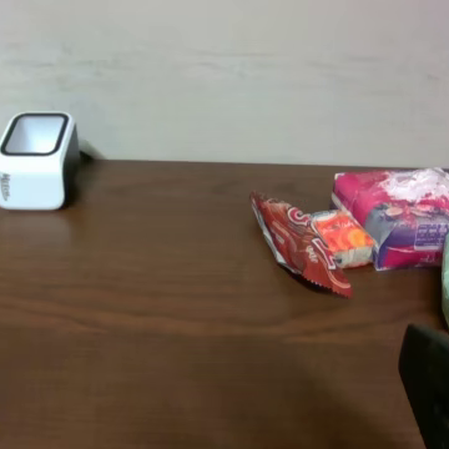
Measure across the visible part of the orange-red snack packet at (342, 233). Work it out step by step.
Actual size ≈ 6.7 cm
Edges: (327, 210), (363, 264)
Size in pixels = sqrt((363 - 327)^2 + (264 - 210)^2) = 65 px
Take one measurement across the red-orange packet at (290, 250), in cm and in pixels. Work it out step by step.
Actual size ≈ 4.7 cm
Edges: (276, 259), (317, 235)
Size in pixels = sqrt((317 - 276)^2 + (259 - 235)^2) = 48 px
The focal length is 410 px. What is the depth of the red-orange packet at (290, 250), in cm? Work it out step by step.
Distance from the camera = focal length * actual size / size in pixels = 410 * 4.7 / 48 = 40.1 cm
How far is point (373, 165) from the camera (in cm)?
59.3
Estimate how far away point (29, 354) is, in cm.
30.6
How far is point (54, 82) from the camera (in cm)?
55.7
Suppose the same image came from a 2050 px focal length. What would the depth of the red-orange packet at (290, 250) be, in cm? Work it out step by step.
Distance from the camera = focal length * actual size / size in pixels = 2050 * 4.7 / 48 = 200.7 cm
